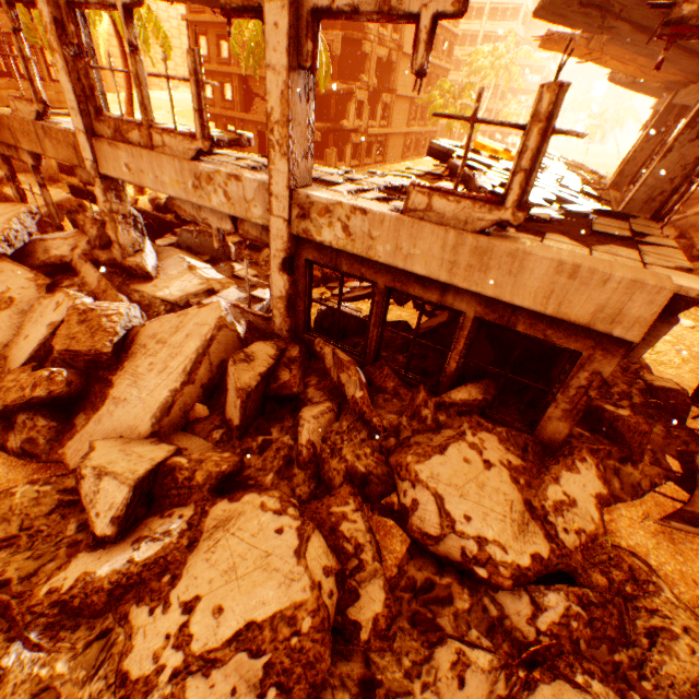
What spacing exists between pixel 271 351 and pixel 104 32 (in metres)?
22.5

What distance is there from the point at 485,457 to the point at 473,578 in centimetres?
144

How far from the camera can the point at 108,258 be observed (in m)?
8.57

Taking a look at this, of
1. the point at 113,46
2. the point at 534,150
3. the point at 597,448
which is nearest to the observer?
the point at 534,150

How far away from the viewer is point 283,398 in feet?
20.6

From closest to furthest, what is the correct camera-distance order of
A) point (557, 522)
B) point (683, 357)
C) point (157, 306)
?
point (557, 522) < point (157, 306) < point (683, 357)

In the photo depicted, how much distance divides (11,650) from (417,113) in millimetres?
47692

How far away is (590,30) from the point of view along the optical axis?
624cm

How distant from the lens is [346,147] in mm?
29891

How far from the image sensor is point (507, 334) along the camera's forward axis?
6660 millimetres

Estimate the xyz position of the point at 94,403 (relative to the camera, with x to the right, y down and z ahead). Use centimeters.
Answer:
(-435, 92, 596)

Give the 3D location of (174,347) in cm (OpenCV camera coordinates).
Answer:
(-300, -3, 598)

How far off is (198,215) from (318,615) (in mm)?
6598

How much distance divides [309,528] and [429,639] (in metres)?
1.63

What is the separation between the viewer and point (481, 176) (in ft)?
23.9

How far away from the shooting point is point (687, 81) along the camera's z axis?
8.02 m

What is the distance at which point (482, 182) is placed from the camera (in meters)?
6.87

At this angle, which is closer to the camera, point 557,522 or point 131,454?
point 557,522

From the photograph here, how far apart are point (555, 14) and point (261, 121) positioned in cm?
2965

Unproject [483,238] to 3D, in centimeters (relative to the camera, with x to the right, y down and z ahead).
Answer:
(161, -133, 420)

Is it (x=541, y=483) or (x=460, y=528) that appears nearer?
(x=460, y=528)

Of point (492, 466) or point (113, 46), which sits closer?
point (492, 466)

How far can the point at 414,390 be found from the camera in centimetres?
580
